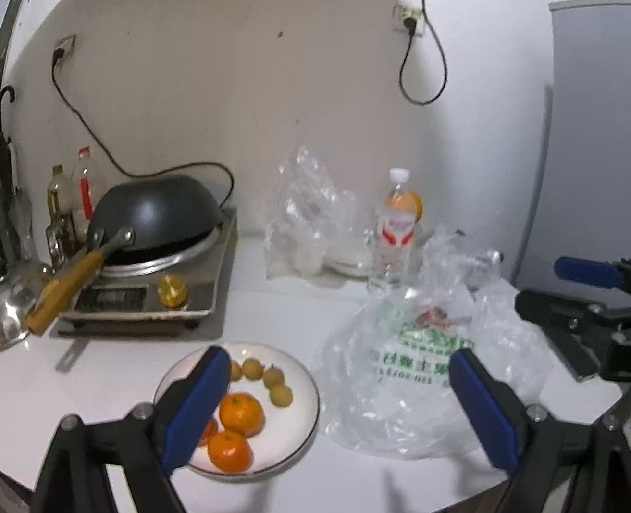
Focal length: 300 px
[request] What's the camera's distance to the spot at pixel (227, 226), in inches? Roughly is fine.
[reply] The depth is 23 inches.
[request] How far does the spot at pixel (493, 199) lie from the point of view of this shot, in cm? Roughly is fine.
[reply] I'd estimate 83 centimetres.
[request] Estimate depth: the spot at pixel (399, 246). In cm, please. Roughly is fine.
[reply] Approximately 46 centimetres.
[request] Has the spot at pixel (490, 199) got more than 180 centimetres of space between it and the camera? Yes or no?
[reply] No.
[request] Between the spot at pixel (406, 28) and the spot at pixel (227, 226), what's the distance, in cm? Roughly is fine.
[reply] approx 70 centimetres
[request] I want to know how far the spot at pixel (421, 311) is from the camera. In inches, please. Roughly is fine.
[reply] It's roughly 16 inches from the lens.
